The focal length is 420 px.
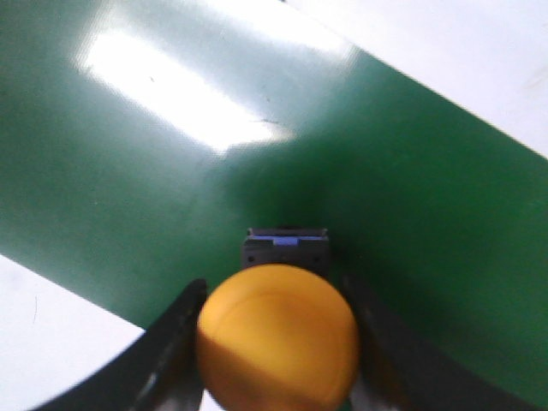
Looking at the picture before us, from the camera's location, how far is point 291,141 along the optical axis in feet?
0.577

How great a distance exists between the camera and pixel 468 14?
24.2 centimetres

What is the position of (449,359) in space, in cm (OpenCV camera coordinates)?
(3.1, 2.9, 7.5)

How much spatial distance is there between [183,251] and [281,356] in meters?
0.103

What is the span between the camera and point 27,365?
25.7 centimetres

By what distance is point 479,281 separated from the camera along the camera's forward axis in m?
0.183

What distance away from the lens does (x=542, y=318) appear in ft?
0.606

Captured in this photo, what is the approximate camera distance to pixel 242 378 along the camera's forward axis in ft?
0.280

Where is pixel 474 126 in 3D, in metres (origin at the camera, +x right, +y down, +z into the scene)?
(0.084, -0.029, 0.176)

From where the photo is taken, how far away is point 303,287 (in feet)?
0.306

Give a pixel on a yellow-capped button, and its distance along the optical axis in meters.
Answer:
(279, 338), 0.086 meters

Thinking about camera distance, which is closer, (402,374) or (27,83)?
(402,374)

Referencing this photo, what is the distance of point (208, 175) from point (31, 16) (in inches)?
3.70

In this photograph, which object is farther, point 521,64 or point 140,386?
point 521,64

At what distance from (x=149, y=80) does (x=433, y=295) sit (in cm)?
15.0

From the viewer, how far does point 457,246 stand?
181mm

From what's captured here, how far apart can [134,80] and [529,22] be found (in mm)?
222

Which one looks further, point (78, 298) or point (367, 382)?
point (78, 298)
